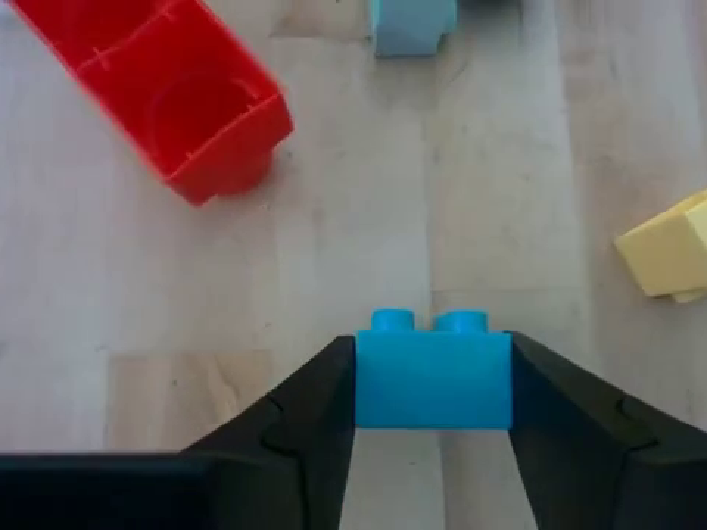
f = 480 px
how far is it the small cyan brick at pixel column 433, row 379 to pixel column 273, row 411
I need it in centimeters. -> roughly 3.5 cm
Need to know the nearer one: pixel column 385, row 277 or the small cyan brick at pixel column 433, row 379. -> The small cyan brick at pixel column 433, row 379 is the nearer one.
Pixel column 525, row 354 or pixel column 597, row 470, farther from camera? -> Pixel column 525, row 354 is deeper.
From the camera's point of view, which is nearer: pixel column 569, row 140 or pixel column 273, row 411? -> Pixel column 273, row 411 sits closer.
Is pixel column 637, row 220 in excess of 30 cm from the lens? -> No
How far does pixel column 401, row 53 lie from the point of view of this shot (centimeters)? -> Maybe 14.2 cm.
